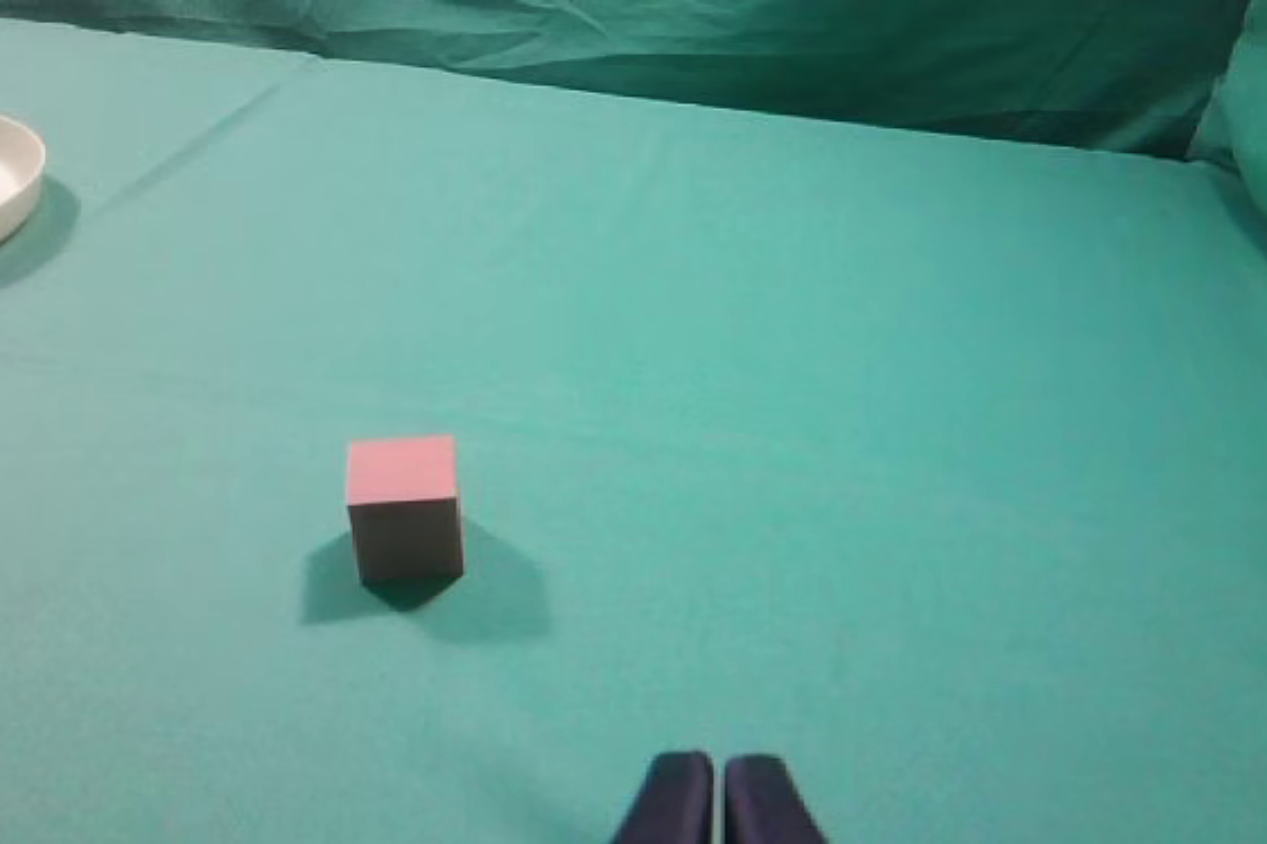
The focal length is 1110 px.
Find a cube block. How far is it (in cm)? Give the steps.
Position in the image: (405, 508)
Opposite edges: (399, 438), (408, 575)
Span in pixels = sqrt((408 - 399)**2 + (575 - 438)**2) = 137 px
True span ~ 4.0 cm
Distance = focal length * true span / span in pixels = 1110 * 4.0 / 137 = 32.4 cm
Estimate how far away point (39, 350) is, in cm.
40.9
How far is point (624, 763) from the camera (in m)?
0.274
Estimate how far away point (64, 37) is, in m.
0.691
